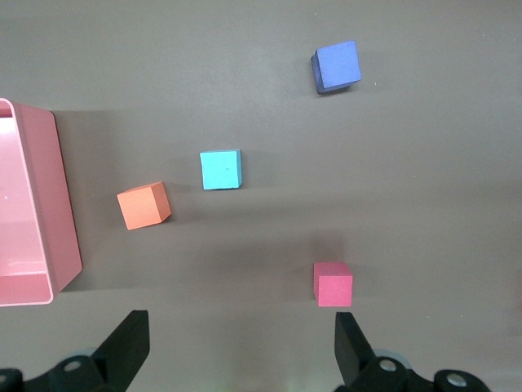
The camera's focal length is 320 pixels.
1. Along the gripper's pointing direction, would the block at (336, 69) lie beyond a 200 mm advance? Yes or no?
yes
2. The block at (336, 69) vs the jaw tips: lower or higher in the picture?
In the picture, the block at (336, 69) appears higher than the jaw tips.
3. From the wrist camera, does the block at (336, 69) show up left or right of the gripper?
Right, judging by the image.
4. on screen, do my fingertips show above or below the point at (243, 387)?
In the photo, the fingertips are above the point at (243, 387).
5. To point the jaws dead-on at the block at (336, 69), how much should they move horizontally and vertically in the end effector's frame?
It's 120 mm to the right and 230 mm up in the gripper's frame.
